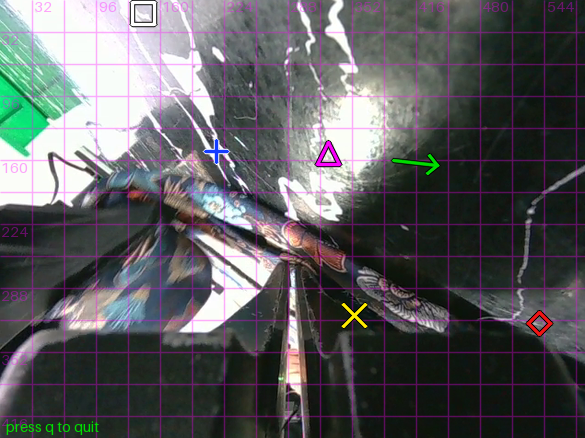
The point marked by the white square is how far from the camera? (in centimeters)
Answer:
7.8
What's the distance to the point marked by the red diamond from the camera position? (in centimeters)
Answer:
6.7
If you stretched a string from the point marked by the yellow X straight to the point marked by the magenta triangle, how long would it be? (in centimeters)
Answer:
4.5
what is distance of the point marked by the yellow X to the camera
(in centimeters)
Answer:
9.3
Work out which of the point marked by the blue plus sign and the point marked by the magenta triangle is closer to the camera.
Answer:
point marked by the magenta triangle
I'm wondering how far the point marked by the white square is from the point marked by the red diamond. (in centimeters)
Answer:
10.2
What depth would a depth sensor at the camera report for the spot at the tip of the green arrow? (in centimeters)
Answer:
5.3
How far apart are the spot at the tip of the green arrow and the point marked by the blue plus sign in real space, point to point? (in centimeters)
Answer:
7.9
